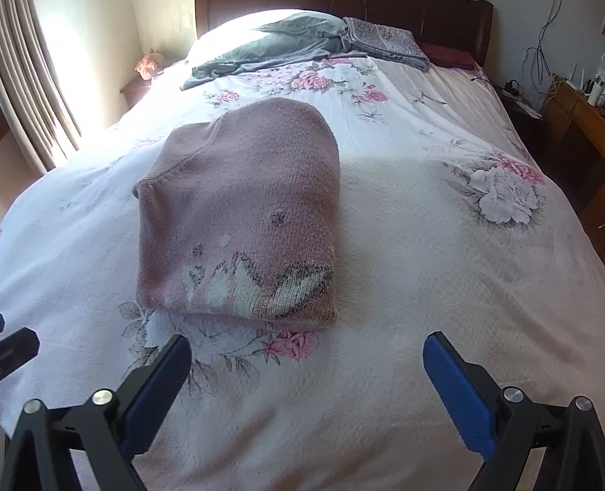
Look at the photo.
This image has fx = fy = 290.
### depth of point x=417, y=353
~0.218 meters

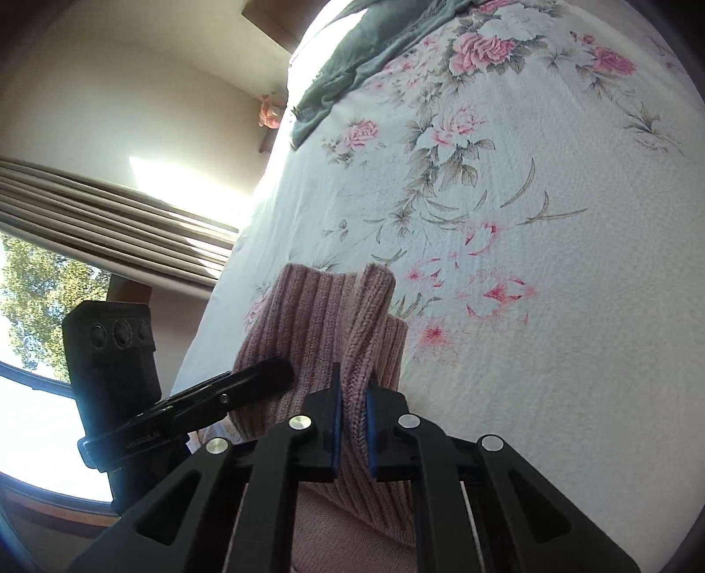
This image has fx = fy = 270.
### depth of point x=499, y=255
~0.224 meters

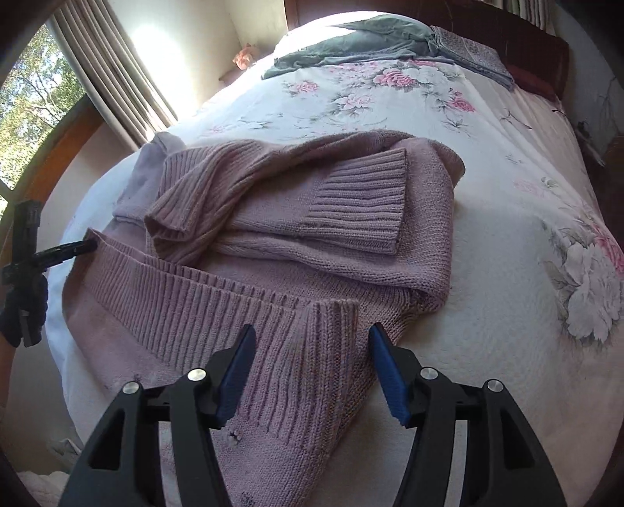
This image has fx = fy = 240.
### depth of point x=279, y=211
~0.192 meters

